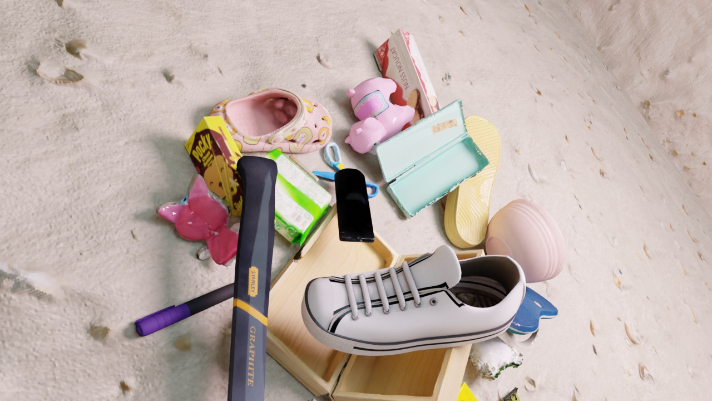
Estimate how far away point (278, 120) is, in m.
0.66
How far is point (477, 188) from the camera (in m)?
0.89
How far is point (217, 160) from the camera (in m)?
0.59
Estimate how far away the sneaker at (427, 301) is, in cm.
53.2
